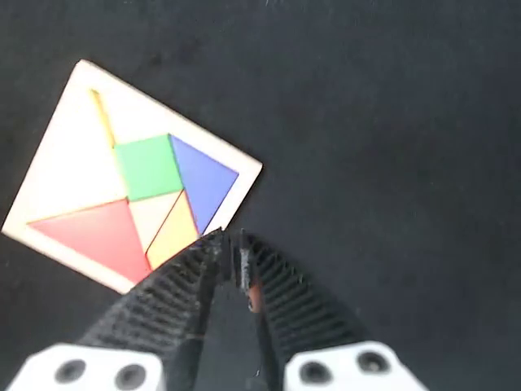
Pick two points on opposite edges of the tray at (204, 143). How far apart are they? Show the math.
Physical size ≈ 12.7 cm
Edges: (82, 273), (172, 110)
Apparent size = √((172 − 82)² + (273 − 110)²) = 186 px
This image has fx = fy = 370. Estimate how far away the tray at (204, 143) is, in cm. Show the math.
Distance = focal length × physical size ÷ apparent size = 370 × 12.7 ÷ 186 = 25.3 cm
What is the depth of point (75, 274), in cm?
25.5
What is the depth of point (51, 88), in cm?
23.6
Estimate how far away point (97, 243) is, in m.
0.248
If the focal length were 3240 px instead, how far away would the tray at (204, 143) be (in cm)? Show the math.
Distance = focal length × physical size ÷ apparent size = 3240 × 12.7 ÷ 186 = 221.2 cm
